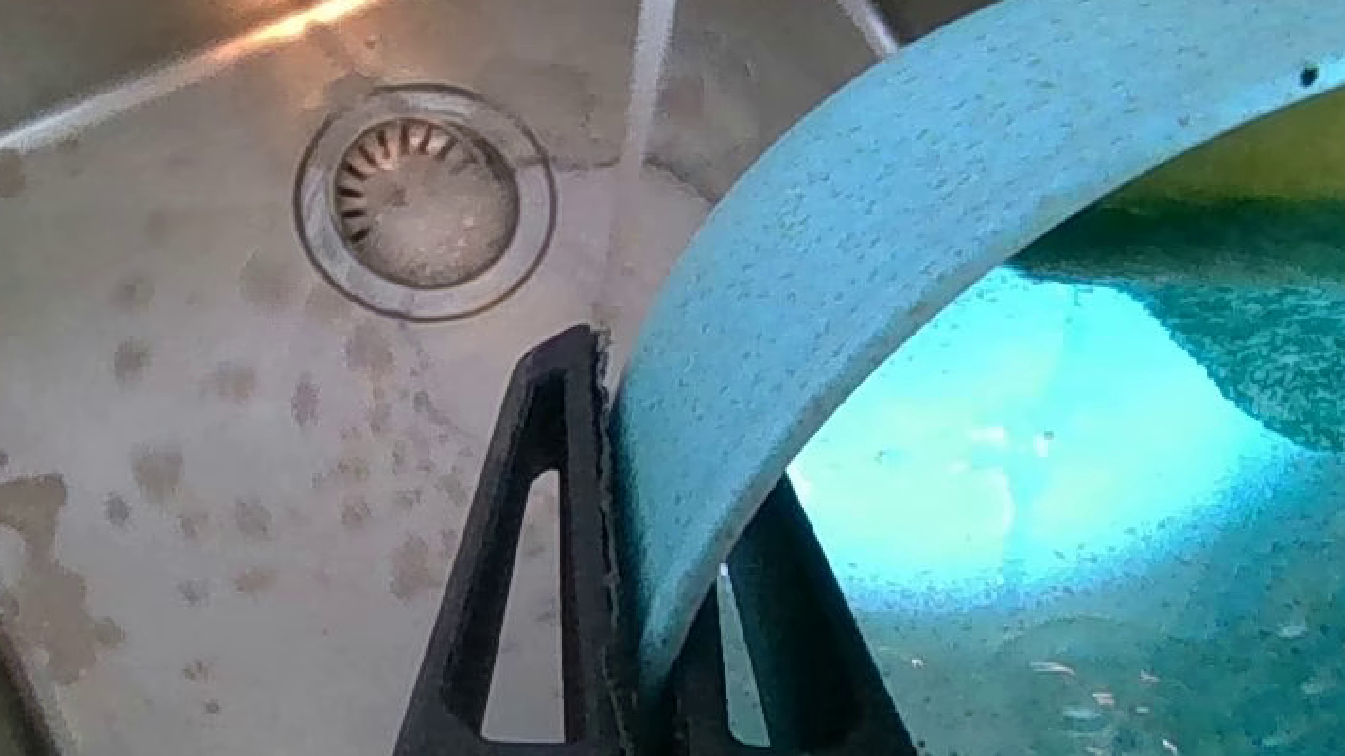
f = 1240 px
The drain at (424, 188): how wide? approximately 11.5cm
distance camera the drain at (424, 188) approximately 55.7cm
